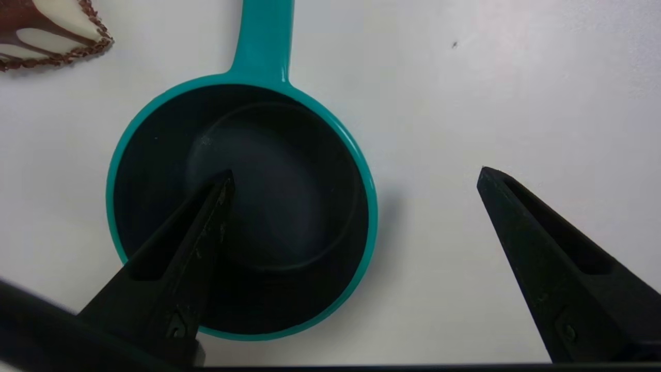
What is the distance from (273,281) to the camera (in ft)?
0.659

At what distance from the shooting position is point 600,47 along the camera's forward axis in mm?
170

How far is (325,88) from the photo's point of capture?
0.610 feet

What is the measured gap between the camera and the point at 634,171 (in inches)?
7.08

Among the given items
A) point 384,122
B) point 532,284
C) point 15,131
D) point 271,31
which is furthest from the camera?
point 15,131

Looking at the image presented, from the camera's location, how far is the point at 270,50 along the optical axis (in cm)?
12.4

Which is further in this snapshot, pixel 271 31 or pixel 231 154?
pixel 231 154

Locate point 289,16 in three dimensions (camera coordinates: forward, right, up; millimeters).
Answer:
(123, -15, 64)

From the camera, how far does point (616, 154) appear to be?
0.179m

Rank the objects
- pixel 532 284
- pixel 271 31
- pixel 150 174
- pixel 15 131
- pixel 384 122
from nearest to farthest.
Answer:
pixel 532 284 < pixel 271 31 < pixel 150 174 < pixel 384 122 < pixel 15 131

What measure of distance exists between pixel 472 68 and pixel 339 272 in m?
0.129

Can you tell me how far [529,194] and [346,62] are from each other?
119mm

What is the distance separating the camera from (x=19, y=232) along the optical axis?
220 millimetres

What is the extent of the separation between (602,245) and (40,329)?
0.244 m

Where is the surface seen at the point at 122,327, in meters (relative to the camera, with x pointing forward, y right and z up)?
(0.061, -0.039, -0.026)

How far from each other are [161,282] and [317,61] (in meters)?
0.147

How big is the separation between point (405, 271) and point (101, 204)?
7.71 inches

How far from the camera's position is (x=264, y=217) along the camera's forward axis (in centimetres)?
20.4

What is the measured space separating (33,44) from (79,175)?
0.253ft

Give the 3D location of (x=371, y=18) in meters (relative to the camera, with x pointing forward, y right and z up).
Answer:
(0.177, 0.022, 0.090)

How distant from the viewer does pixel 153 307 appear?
6.6 centimetres

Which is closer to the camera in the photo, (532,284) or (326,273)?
(532,284)

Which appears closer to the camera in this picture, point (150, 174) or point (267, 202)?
point (150, 174)
